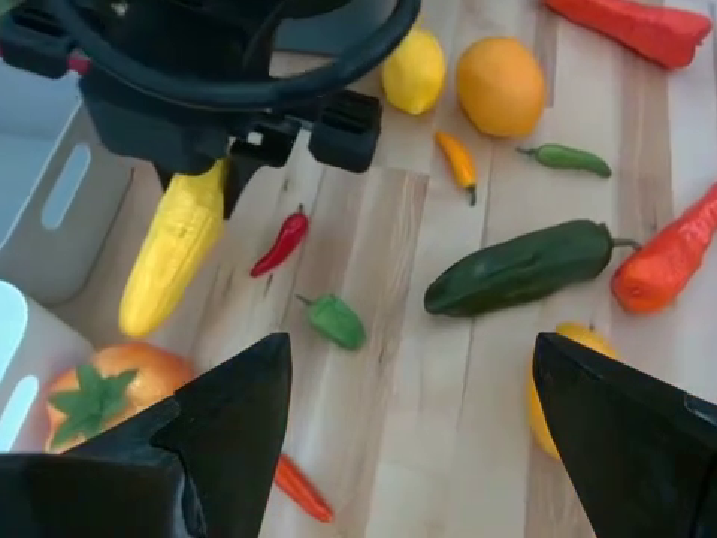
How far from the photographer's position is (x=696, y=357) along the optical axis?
0.299 m

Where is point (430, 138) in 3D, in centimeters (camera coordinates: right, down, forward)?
(5.5, -10.0, 37.0)

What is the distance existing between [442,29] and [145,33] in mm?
301

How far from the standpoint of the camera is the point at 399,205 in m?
0.349

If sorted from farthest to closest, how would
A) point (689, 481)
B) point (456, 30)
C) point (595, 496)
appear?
point (456, 30) → point (595, 496) → point (689, 481)

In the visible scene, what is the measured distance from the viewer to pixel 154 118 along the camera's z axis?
0.577ft

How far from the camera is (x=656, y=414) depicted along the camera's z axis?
0.220ft

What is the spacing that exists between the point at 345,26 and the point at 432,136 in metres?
0.108

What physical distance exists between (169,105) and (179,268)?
0.131 metres

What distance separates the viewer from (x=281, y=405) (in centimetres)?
9.6

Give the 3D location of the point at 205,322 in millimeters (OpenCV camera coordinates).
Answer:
(-101, 35, 320)

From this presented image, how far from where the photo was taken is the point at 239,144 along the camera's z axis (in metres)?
0.247

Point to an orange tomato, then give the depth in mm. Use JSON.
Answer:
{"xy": [111, 402], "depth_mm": 240}

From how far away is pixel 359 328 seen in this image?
0.300 metres

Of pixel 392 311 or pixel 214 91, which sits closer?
pixel 214 91

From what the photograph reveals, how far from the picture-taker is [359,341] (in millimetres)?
300

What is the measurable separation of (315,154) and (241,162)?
0.044 metres

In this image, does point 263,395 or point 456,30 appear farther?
point 456,30
